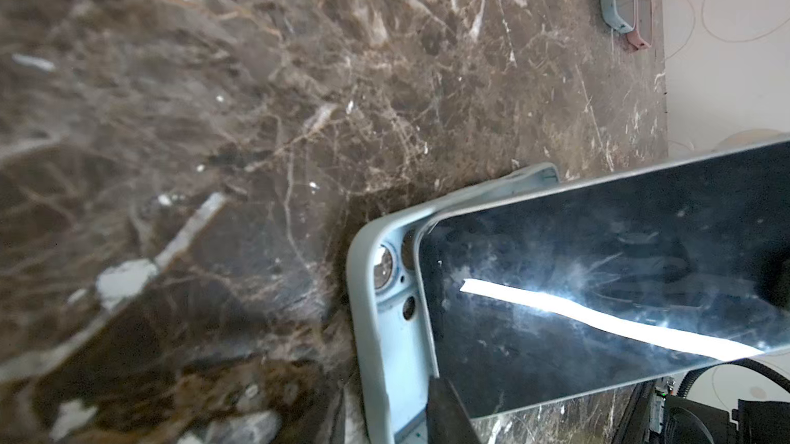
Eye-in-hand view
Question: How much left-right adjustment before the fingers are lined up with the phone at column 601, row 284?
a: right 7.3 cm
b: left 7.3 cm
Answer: a

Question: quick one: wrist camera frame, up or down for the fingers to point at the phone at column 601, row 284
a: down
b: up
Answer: b

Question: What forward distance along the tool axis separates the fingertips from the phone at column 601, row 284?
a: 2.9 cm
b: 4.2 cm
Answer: a

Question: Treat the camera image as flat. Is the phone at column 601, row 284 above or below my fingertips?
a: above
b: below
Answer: a

